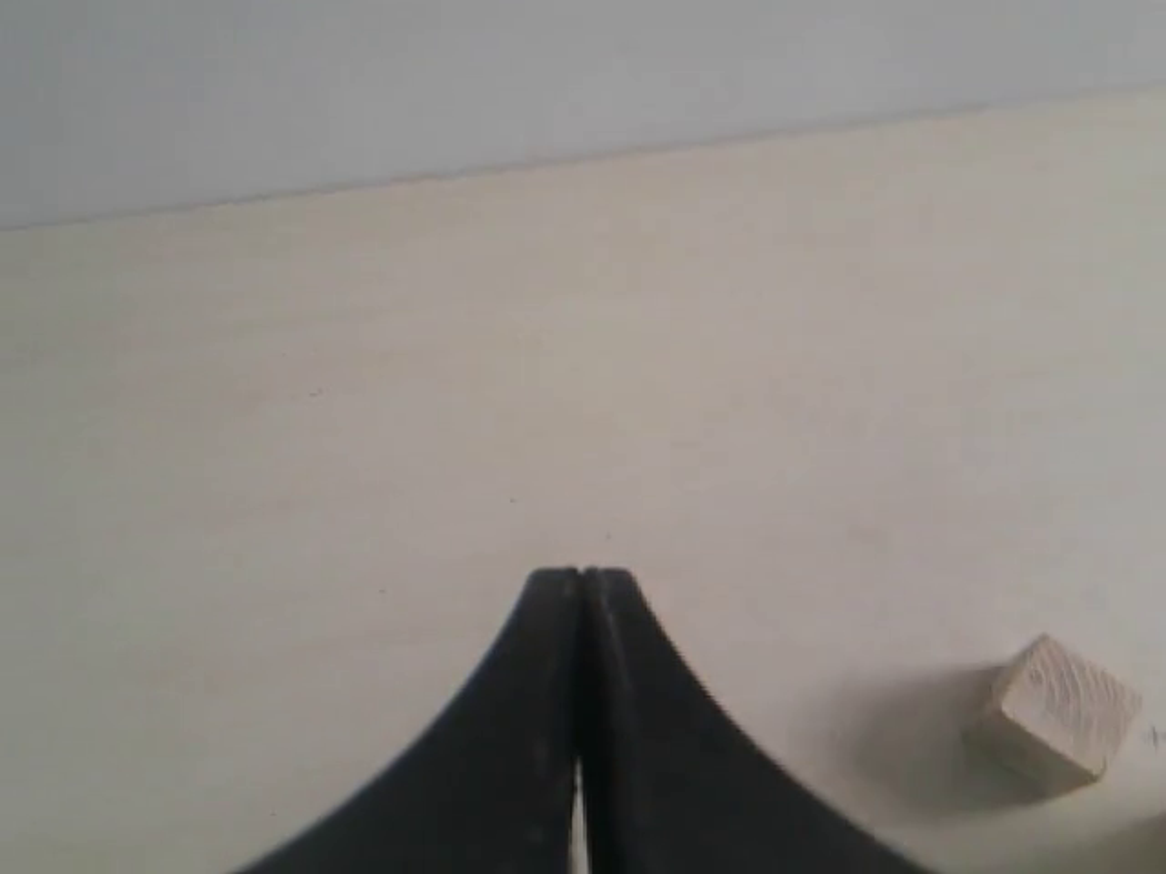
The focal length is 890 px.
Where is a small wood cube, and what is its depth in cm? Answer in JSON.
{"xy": [1059, 714], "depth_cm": 32.4}
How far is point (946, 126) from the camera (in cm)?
57.2
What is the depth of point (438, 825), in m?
0.06
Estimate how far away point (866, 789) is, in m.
0.35
